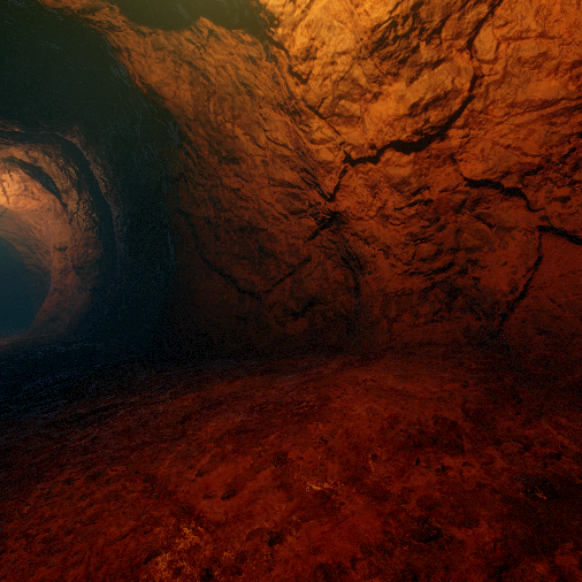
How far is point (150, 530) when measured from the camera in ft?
6.31

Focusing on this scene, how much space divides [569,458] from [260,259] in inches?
175

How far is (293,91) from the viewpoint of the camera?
4.04 meters

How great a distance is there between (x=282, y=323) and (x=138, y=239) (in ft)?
13.9

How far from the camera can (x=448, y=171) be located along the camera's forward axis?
3729 millimetres

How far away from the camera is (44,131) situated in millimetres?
7858

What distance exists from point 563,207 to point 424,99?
1.63 m

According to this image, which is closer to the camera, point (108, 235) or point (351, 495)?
point (351, 495)

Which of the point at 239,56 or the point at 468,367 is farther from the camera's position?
the point at 239,56

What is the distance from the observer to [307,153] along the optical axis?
177 inches

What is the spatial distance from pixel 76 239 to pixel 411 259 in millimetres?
9095

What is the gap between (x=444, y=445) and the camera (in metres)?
2.22

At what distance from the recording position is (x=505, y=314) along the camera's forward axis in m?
3.40

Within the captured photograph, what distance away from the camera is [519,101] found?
3.20 meters

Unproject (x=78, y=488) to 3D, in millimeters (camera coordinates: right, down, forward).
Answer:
(-1349, 1261, 2423)

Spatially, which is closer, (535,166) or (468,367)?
(468,367)

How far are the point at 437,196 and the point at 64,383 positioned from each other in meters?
5.18

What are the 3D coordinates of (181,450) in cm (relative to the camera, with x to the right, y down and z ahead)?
(-79, 115, 270)

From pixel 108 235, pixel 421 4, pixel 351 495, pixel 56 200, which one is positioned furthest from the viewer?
pixel 56 200

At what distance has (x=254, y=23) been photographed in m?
3.94

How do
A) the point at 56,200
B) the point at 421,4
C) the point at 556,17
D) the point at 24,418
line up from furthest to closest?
the point at 56,200, the point at 24,418, the point at 421,4, the point at 556,17

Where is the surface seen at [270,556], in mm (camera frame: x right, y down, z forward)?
(-85, 1171, 1635)

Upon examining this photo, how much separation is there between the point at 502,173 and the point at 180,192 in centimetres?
488
